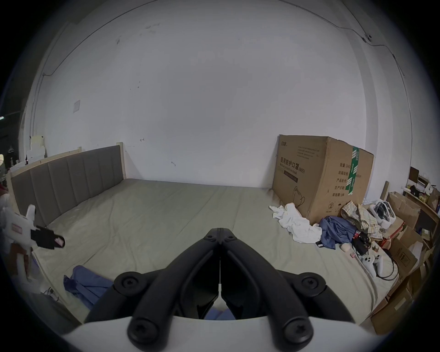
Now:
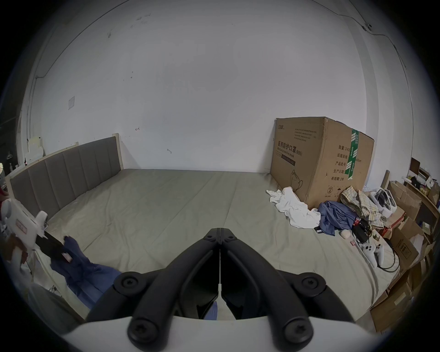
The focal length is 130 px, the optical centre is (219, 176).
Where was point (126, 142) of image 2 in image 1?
[130, 152]
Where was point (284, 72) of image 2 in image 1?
[287, 89]
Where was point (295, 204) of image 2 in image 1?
[297, 220]
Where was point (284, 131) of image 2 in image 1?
[286, 147]
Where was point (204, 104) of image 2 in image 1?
[209, 119]
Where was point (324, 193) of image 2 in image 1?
[325, 209]
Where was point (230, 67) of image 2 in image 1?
[236, 82]
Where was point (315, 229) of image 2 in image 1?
[317, 244]
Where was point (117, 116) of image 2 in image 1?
[123, 124]
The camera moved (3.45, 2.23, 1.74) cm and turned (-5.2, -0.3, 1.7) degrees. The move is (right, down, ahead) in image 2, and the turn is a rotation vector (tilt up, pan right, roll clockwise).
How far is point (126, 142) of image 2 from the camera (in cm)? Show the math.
Match in image 1: (130, 152)
Lens distortion: too large to triangulate
Estimated depth ~ 107.8 cm
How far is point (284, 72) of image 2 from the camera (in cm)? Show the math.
Match in image 1: (287, 89)
Lens distortion: too large to triangulate
Estimated depth ~ 80.5 cm
